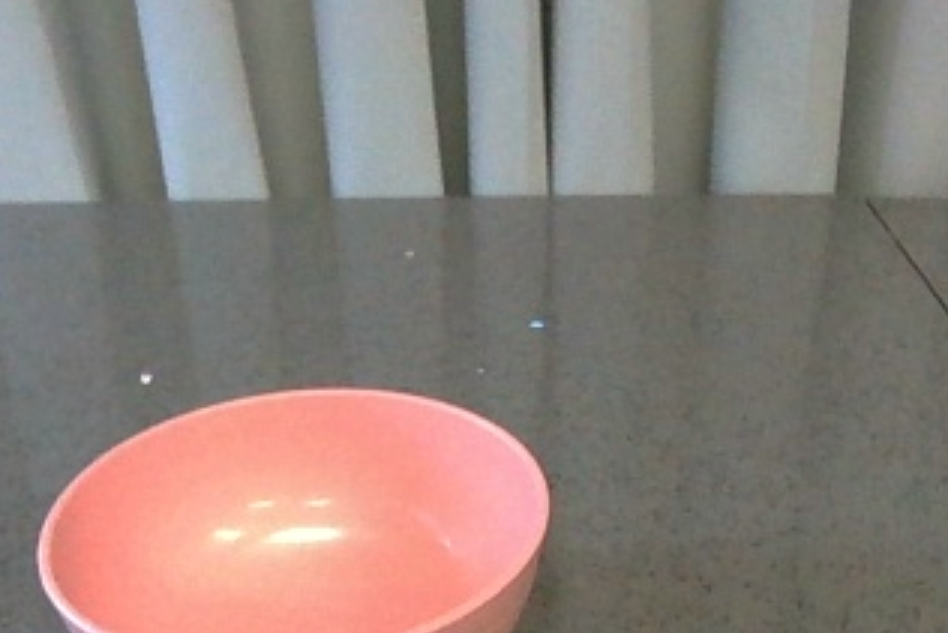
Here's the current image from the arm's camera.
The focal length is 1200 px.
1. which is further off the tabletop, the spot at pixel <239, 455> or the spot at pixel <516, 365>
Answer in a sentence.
The spot at pixel <239, 455> is higher.
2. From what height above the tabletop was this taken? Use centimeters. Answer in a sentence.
It's 23.7 centimeters up.
